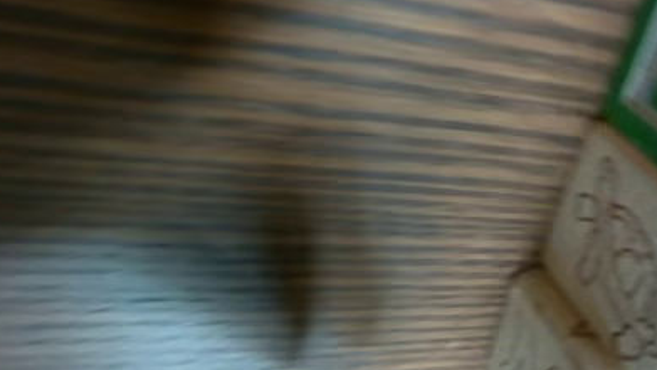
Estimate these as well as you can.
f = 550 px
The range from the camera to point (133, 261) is 3.0 in.
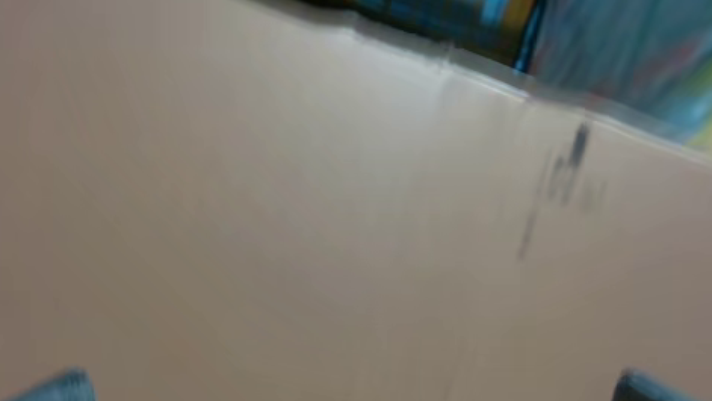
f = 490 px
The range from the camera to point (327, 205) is 27.6 in.
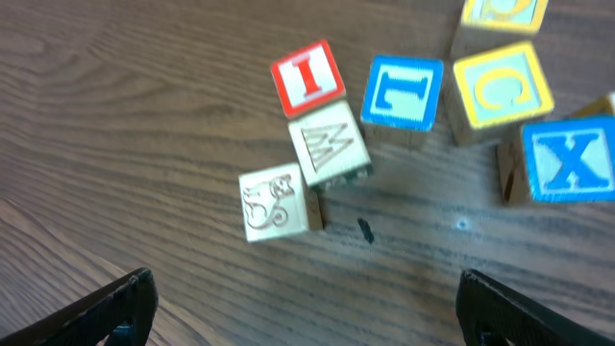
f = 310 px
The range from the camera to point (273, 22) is 7.6 in.
